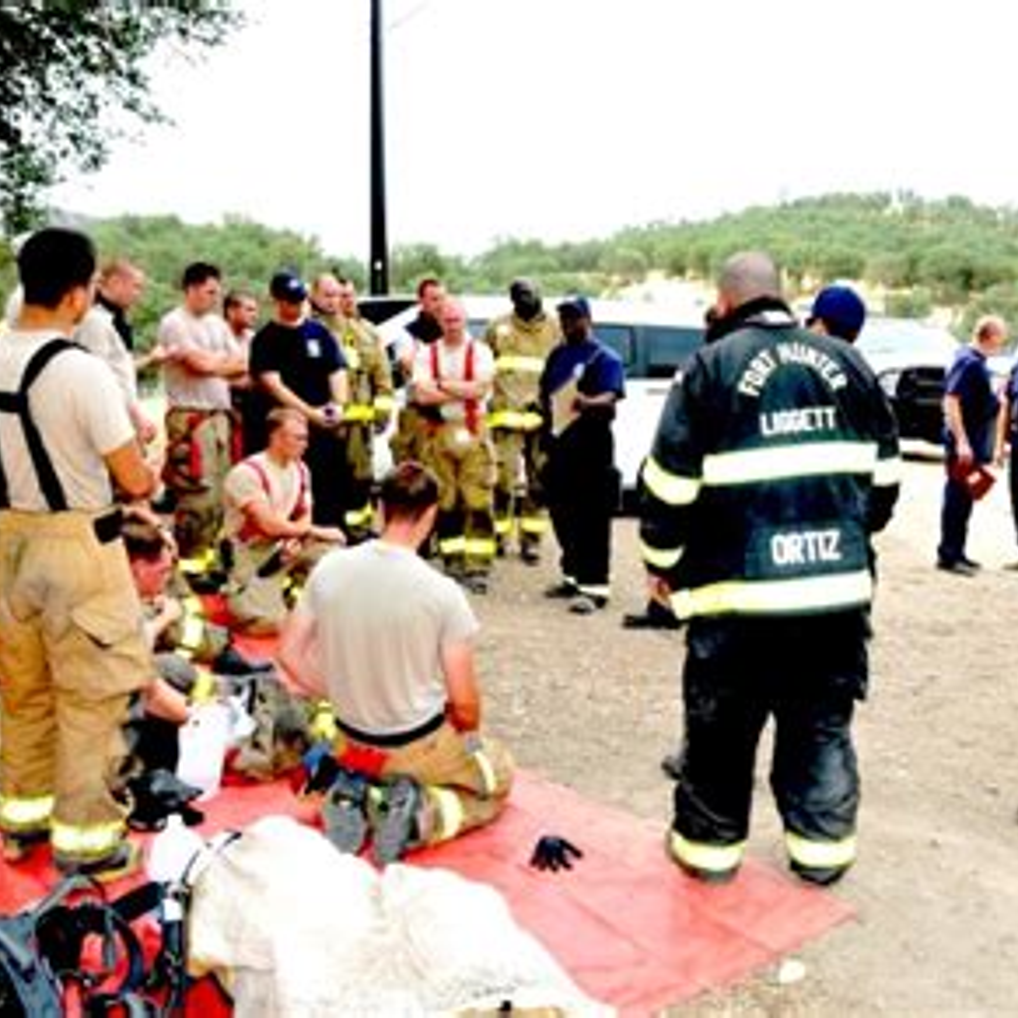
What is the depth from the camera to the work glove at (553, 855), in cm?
400.4
